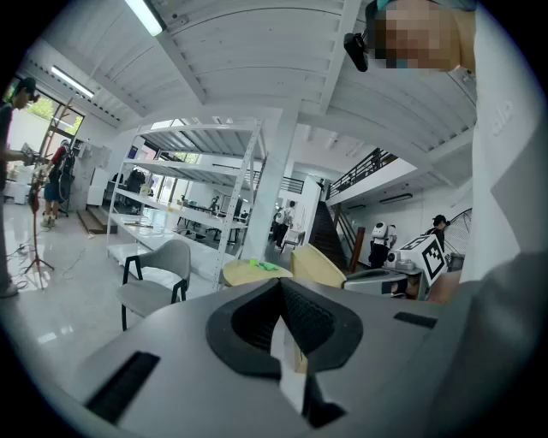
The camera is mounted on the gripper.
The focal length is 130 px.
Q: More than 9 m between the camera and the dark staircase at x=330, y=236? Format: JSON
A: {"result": false}
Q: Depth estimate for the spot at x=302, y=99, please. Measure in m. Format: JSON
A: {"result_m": 1.46}
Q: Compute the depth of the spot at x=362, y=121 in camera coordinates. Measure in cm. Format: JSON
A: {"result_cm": 143}
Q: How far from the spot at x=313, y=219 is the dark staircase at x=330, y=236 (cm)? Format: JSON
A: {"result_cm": 173}
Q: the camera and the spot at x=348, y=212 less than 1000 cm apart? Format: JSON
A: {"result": true}
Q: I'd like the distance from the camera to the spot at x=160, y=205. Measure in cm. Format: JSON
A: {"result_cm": 99}
